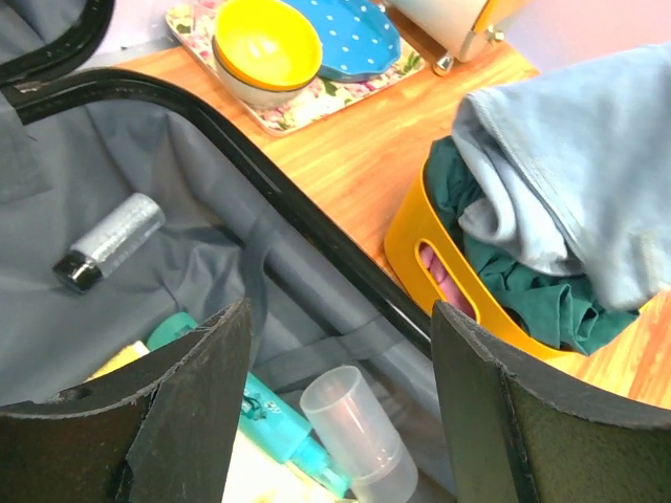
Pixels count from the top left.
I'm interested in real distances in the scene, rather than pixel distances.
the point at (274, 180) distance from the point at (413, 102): 14.4 inches.
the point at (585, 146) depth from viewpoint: 12.5 inches.
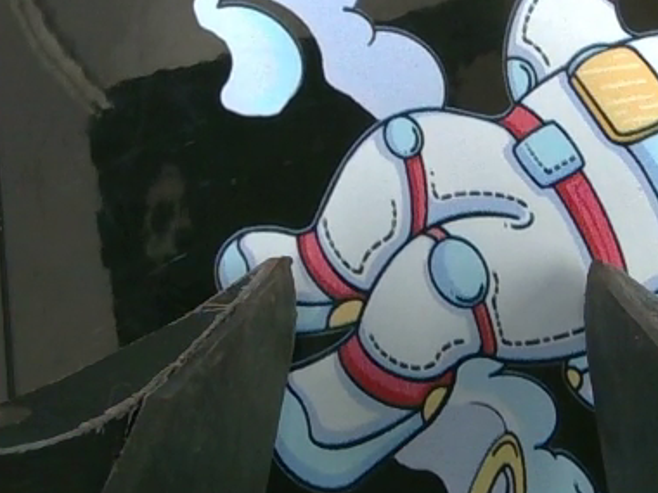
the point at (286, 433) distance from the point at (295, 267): 1.3 inches.
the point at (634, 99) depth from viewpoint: 5.9 inches.
